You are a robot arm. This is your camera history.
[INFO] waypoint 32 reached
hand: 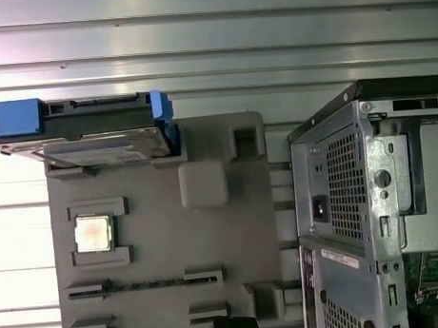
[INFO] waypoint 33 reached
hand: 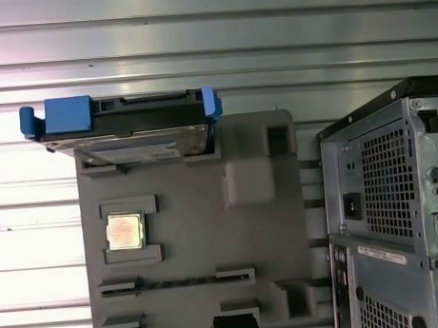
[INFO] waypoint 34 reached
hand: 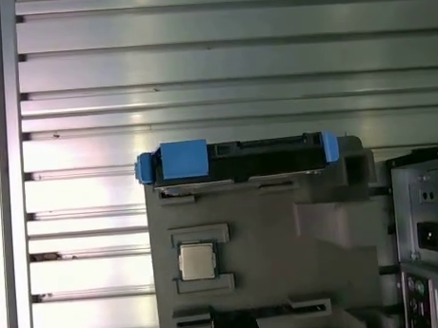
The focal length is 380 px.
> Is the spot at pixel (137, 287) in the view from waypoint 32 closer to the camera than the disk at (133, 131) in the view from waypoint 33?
No.
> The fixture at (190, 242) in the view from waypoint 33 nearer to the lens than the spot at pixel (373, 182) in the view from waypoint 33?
No.
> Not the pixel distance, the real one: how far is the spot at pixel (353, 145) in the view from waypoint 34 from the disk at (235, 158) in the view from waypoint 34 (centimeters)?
19.8 centimeters.
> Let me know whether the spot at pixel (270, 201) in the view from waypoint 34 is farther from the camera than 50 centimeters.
No.
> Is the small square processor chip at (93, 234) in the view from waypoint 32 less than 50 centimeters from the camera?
Yes.
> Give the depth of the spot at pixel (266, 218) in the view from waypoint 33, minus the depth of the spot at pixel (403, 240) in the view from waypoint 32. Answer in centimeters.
14.8 centimeters.
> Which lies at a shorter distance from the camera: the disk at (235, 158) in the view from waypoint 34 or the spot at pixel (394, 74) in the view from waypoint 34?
The disk at (235, 158) in the view from waypoint 34.
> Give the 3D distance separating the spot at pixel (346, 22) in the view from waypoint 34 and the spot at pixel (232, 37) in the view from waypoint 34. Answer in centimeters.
11.7 centimeters.
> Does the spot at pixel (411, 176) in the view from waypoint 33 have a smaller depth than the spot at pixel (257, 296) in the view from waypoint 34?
Yes.
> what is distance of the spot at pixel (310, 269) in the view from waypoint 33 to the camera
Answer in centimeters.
36.8 centimeters.
